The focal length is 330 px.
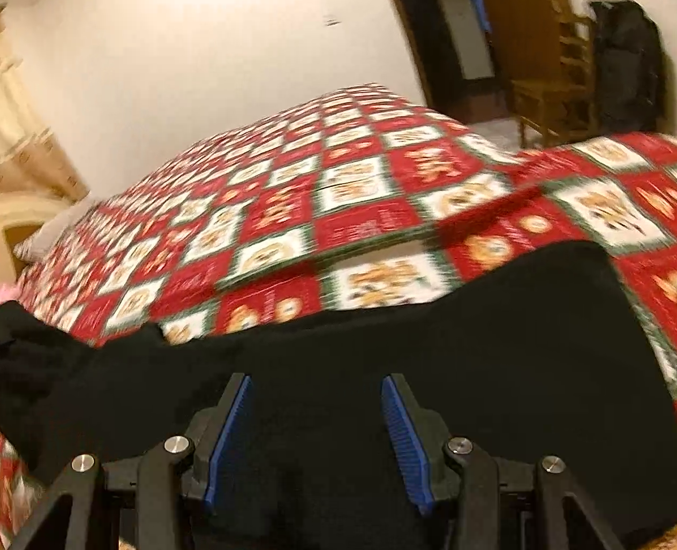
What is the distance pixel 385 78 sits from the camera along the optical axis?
6.731 feet

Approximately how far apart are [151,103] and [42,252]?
1360 millimetres

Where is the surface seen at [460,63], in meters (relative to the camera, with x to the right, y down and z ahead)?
(1.505, -2.557, 3.190)

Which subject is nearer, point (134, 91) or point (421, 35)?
point (134, 91)

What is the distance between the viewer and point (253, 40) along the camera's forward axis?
70.31 inches

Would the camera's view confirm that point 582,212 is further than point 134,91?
No

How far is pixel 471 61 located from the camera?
10.597 feet

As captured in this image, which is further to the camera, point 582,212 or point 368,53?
point 368,53

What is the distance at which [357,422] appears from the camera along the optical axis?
0.133 metres

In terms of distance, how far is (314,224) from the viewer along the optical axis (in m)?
0.335

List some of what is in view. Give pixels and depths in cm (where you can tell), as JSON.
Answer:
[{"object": "black bag", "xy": [628, 67]}, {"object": "red teddy-bear quilt", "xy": [366, 185], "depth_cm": 37.2}, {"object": "wooden chair", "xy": [553, 99], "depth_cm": 125.7}, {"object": "black pants", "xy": [499, 356]}]

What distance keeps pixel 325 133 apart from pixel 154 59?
2.075 metres

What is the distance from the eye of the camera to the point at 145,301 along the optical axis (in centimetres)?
34.8

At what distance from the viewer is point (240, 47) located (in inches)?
70.88

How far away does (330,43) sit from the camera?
1.871 metres

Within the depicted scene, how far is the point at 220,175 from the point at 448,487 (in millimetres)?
708

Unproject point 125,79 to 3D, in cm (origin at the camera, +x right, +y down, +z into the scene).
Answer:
(-151.3, -147.8, 172.2)

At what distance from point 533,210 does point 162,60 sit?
2523mm
